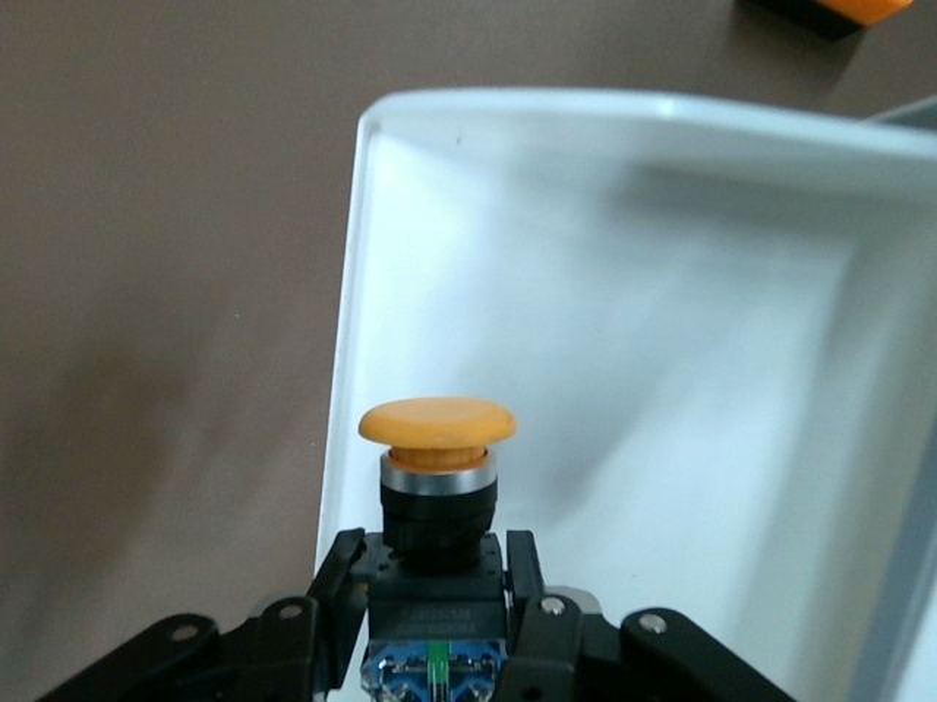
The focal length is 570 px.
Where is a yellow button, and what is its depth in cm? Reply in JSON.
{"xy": [431, 432], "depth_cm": 13.3}
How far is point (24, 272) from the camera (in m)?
0.40
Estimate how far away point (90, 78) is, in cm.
37.3
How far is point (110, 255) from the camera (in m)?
0.40
